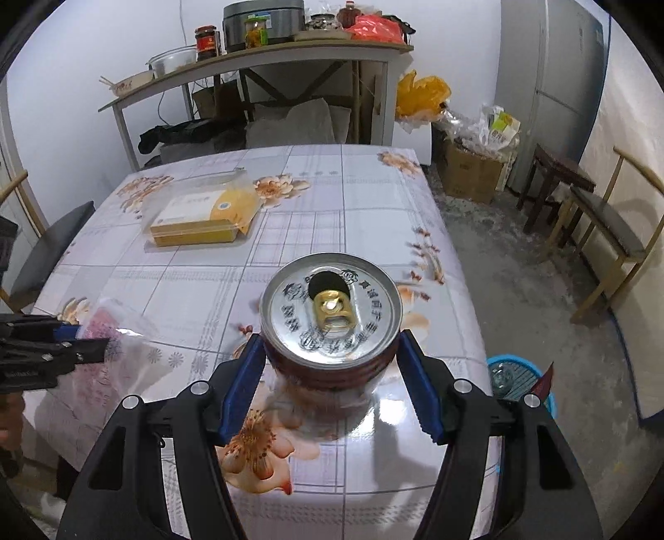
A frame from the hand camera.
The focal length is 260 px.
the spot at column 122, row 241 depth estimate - 28.9 centimeters
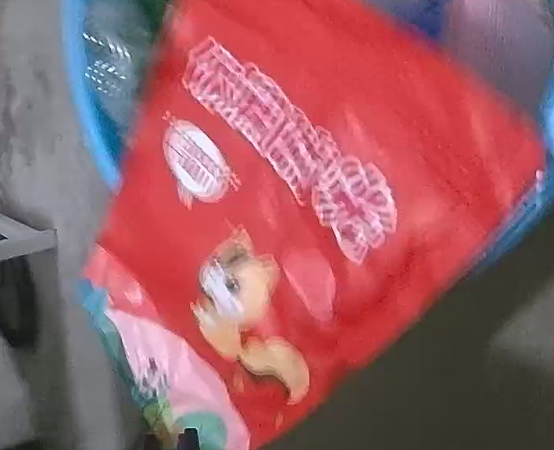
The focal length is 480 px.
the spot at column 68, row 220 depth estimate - 75.0 centimeters
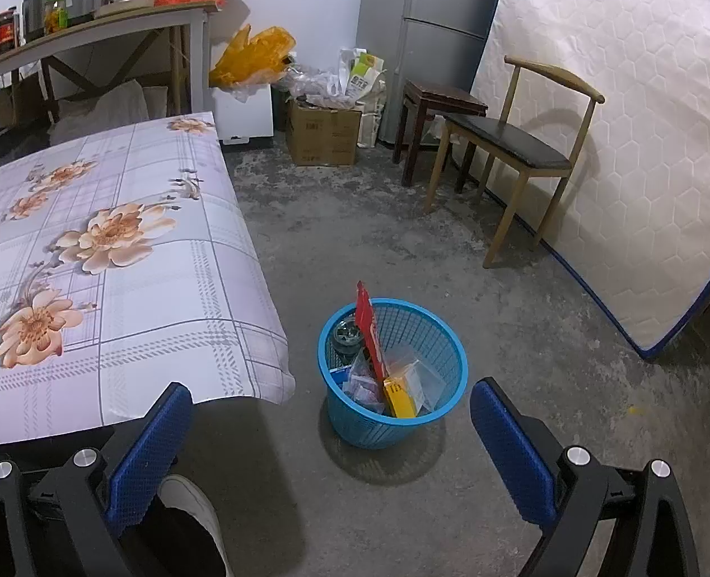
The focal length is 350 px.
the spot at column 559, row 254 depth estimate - 125.1 centimeters
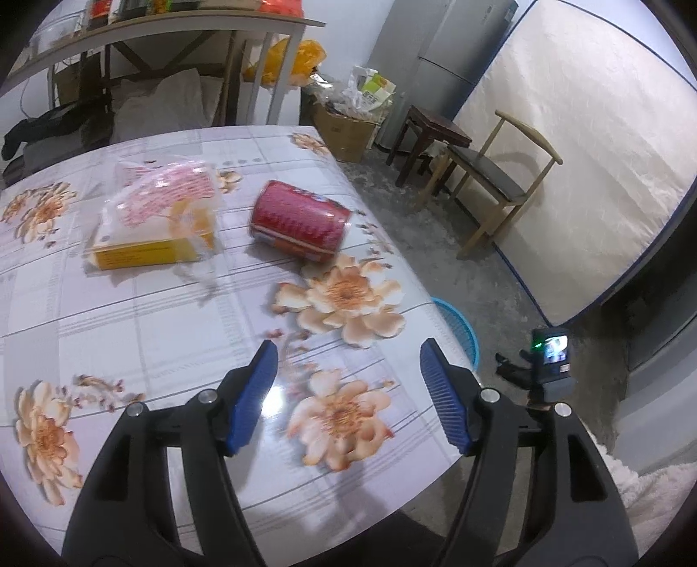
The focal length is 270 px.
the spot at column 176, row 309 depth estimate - 19.5 centimeters
